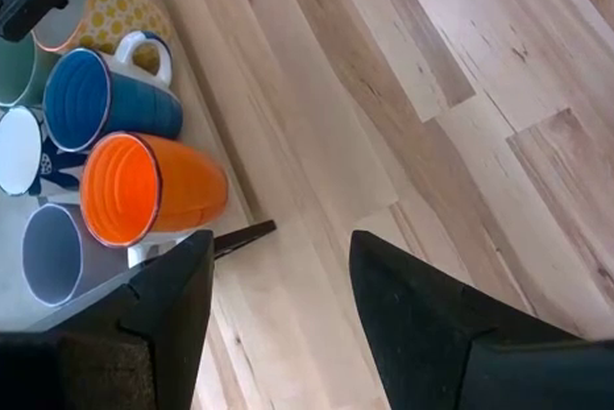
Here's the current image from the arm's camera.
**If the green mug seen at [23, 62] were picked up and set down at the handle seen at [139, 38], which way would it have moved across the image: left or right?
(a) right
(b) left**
a

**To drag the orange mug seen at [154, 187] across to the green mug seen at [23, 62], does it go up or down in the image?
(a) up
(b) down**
a

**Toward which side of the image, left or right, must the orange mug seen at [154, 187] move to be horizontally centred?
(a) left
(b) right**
b

